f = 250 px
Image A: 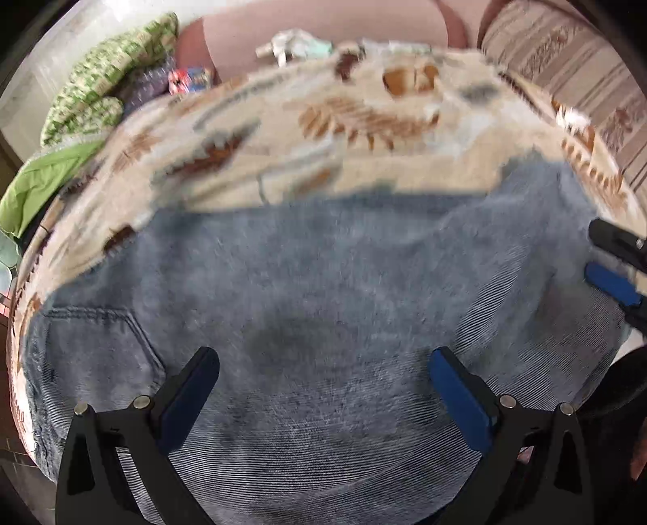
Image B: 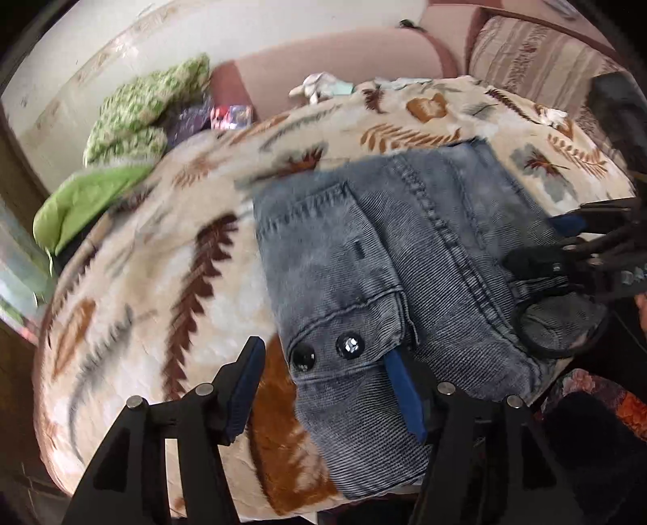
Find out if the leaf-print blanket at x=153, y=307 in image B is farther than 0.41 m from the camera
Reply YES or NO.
NO

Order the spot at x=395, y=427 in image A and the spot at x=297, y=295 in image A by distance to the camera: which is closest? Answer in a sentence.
The spot at x=395, y=427 in image A is closer to the camera.

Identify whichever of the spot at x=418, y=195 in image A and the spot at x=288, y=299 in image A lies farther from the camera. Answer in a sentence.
That's the spot at x=418, y=195 in image A.

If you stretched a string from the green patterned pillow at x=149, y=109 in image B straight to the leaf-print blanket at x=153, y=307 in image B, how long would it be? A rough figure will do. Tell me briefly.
Looks like 0.57 m.

